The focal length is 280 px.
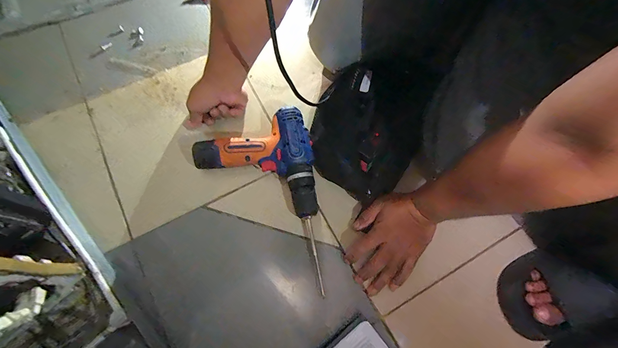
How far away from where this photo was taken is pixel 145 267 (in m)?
0.453

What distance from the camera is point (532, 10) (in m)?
0.357

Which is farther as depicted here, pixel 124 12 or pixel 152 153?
pixel 124 12

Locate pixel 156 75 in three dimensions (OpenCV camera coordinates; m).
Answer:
(-0.311, -0.200, 0.574)

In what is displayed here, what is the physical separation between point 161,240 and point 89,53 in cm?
43.3

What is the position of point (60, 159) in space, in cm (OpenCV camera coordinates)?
(-46.0, -2.6, 52.1)

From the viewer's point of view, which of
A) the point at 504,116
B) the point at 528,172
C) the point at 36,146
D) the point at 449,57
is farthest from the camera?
the point at 36,146

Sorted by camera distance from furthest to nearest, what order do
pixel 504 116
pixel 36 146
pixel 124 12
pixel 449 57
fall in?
pixel 124 12 > pixel 36 146 > pixel 449 57 > pixel 504 116

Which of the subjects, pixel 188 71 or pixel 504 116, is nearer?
pixel 504 116

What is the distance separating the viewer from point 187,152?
0.524m

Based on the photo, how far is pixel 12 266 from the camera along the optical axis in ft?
0.904

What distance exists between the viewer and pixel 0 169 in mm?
399

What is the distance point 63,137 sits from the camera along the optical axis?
1.744ft

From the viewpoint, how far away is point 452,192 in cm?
36.0

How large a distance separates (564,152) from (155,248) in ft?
1.761

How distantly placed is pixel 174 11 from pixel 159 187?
1.347ft

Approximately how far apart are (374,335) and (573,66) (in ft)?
1.361

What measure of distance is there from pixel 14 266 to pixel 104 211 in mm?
270

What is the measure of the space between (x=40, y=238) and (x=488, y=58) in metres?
0.692

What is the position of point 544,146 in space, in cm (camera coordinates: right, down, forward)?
(20.4, -2.4, 24.4)

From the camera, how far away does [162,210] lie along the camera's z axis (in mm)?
486

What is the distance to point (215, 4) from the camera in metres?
0.355
